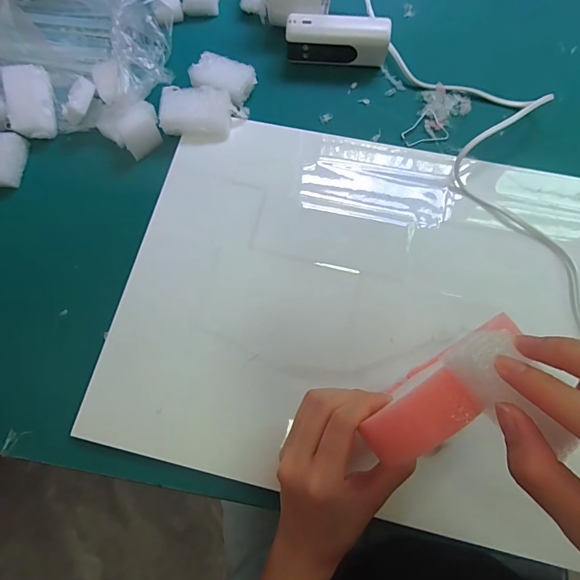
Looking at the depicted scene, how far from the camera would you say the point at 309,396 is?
232 mm

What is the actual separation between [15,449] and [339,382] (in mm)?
249

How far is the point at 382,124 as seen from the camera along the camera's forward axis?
354mm

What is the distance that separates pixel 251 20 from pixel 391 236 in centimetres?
28.2

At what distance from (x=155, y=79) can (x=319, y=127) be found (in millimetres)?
155

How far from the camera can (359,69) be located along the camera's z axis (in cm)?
37.2

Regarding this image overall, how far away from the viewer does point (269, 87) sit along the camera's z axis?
36.6 cm

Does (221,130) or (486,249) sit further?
(221,130)

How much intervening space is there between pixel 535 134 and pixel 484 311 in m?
0.19

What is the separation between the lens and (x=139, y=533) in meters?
0.92

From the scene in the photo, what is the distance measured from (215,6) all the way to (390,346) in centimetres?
39.4

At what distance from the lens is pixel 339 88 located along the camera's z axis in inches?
14.52

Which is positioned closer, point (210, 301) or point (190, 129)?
point (210, 301)

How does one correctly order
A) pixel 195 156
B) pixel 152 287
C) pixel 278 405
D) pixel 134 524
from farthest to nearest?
pixel 134 524, pixel 195 156, pixel 152 287, pixel 278 405

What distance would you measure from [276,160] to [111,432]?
26.0 cm

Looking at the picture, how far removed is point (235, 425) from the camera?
0.28 m

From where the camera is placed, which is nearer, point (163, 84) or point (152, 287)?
point (152, 287)

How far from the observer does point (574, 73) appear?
0.36 metres

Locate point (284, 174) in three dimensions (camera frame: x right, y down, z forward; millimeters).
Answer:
(-5, -103, 332)

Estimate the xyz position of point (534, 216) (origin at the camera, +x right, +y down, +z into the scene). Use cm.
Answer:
(20.4, -6.1, 30.9)

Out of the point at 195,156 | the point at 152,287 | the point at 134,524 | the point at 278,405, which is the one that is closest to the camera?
the point at 278,405

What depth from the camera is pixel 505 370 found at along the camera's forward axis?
0.15 m

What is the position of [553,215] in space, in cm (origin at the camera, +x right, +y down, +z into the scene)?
(21.9, -6.2, 31.0)
